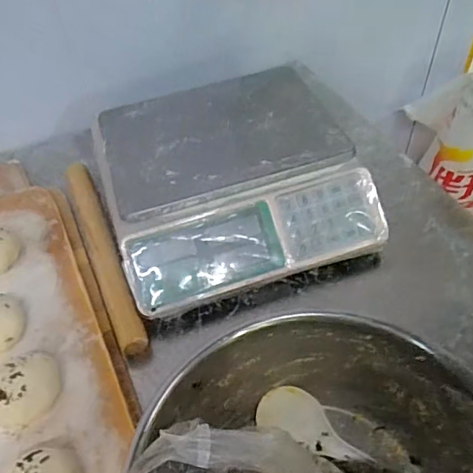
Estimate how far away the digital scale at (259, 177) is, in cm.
66.3
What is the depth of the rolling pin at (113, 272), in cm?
65.5
